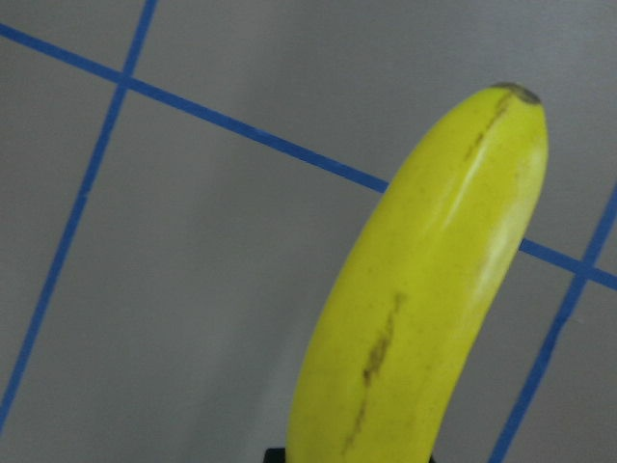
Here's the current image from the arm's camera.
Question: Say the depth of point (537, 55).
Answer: 33.7 cm

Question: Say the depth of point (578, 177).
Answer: 33.6 cm

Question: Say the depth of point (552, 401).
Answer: 34.4 cm

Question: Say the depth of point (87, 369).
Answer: 39.2 cm

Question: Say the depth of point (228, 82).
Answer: 36.7 cm

